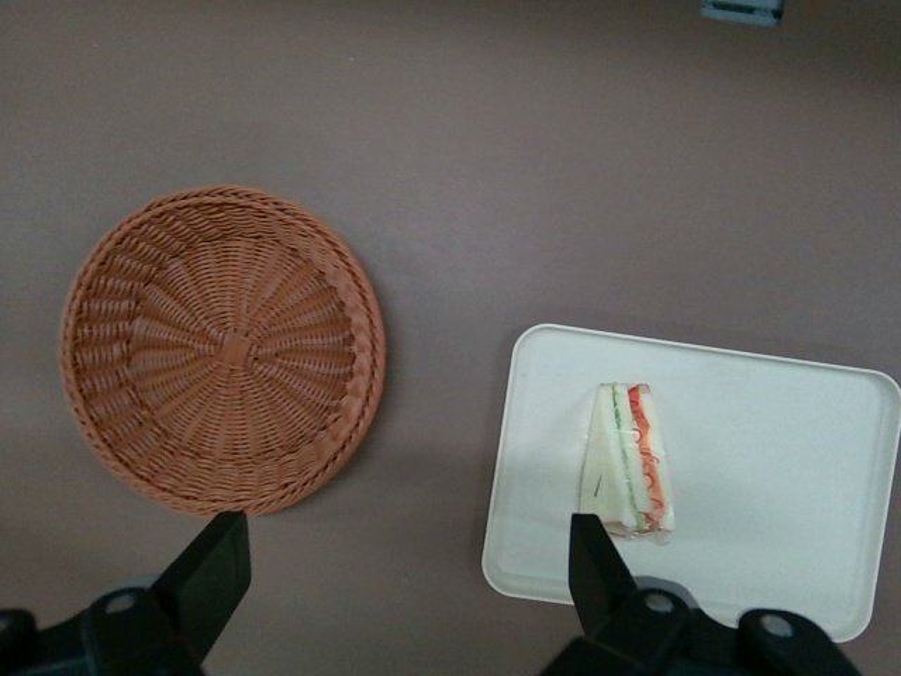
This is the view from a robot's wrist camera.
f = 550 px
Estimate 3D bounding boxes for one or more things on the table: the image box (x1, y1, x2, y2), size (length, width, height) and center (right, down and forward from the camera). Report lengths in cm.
1. brown wicker basket: [61, 186, 386, 515]; [28.3, 28.1, 5.7]; [-20.3, 1.3, 50.6] cm

